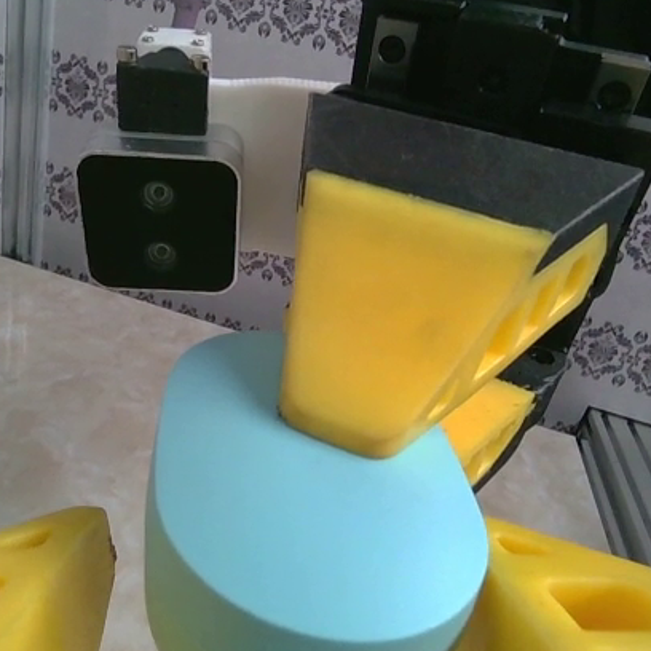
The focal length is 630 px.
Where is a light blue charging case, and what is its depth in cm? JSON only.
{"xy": [308, 567], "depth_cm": 6.2}
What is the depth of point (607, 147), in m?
0.121
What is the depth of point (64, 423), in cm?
51.2
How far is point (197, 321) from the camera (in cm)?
71.2
